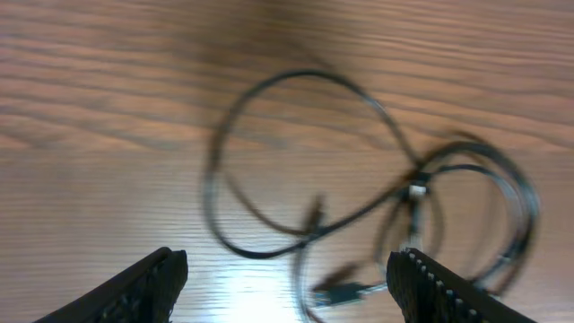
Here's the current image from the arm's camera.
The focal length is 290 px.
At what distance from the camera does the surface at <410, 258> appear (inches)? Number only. 3.6
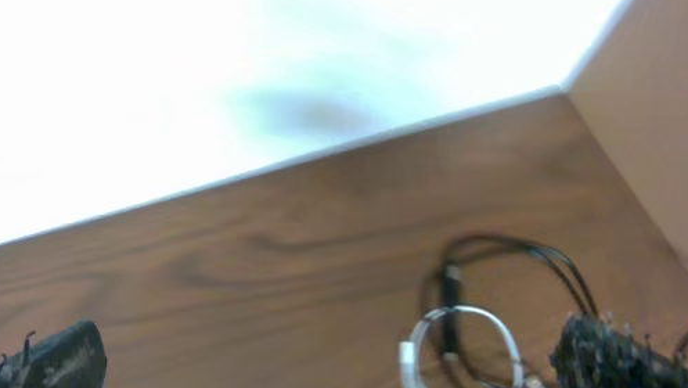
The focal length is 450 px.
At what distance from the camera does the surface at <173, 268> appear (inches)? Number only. 16.1
